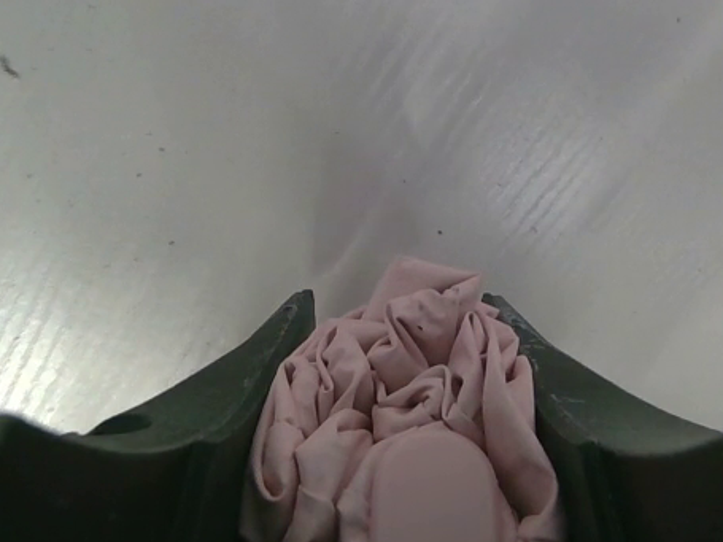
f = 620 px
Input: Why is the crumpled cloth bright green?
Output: It isn't green; it's pink.
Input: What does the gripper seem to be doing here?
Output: It seems to be picking up or moving a piece of bunched-up cloth.
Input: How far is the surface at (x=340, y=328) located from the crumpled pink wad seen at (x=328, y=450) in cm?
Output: 2.6 centimeters.
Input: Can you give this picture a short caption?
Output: A dark gripper holds a wad of pink fabric over a pale, speckled surface.
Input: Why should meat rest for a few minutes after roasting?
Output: Resting helps the meat keep more of its juices when it is cut.
